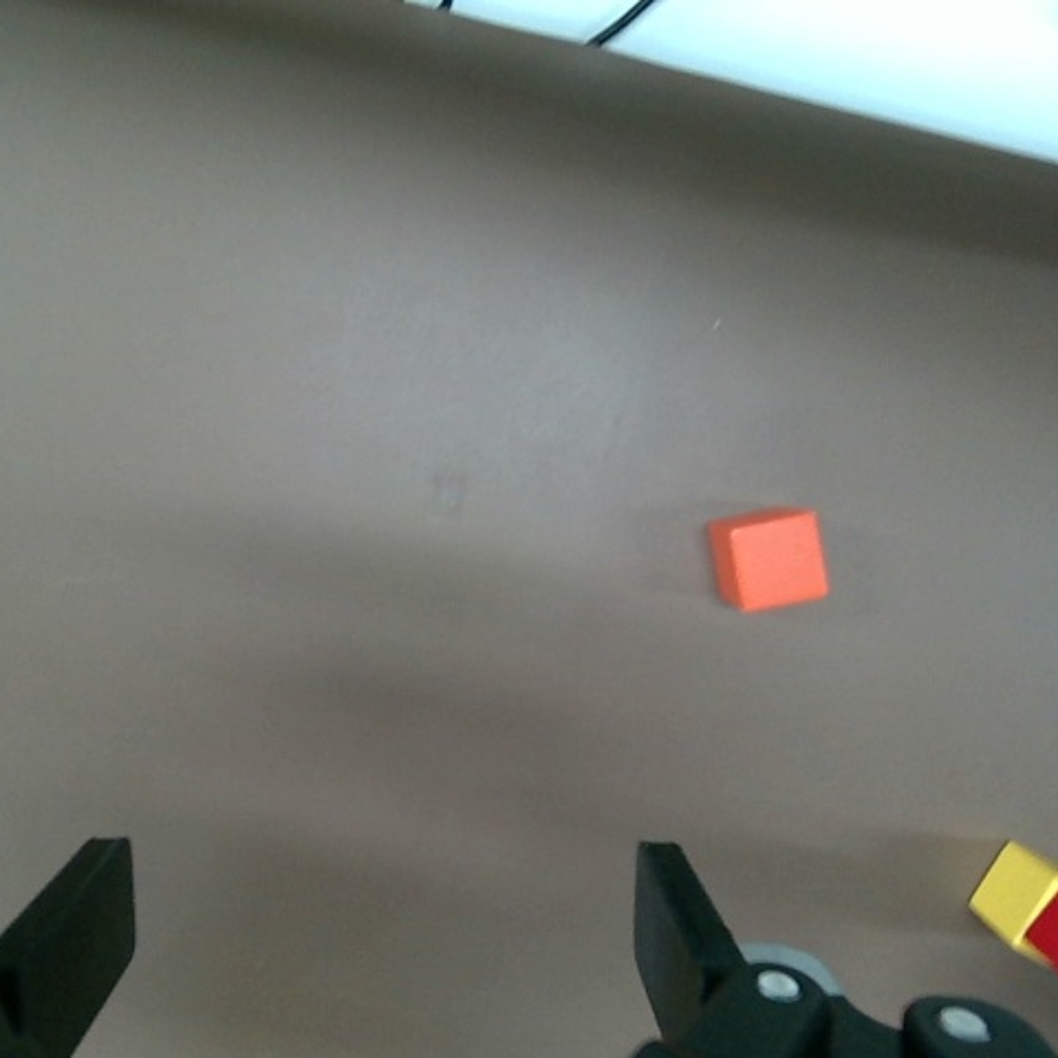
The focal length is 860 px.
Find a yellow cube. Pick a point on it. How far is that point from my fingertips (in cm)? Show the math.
Where the fingertips would meet: pixel (387, 861), depth ~ 16.4 cm
Yellow cube: pixel (1023, 880), depth ~ 52.2 cm
Forward = object depth - fingertip depth = 52.2 - 16.4 = 35.8 cm
Right of the fingertips ~ 37.0 cm
Down from the fingertips ~ 14.9 cm
Straight-line distance = sqrt(forward**2 + right**2 + down**2) = sqrt(35.8**2 + 37.0**2 + 14.9**2) = 53.6 cm
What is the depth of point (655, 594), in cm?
53.7
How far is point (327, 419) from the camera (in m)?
0.53
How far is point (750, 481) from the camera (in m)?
0.53
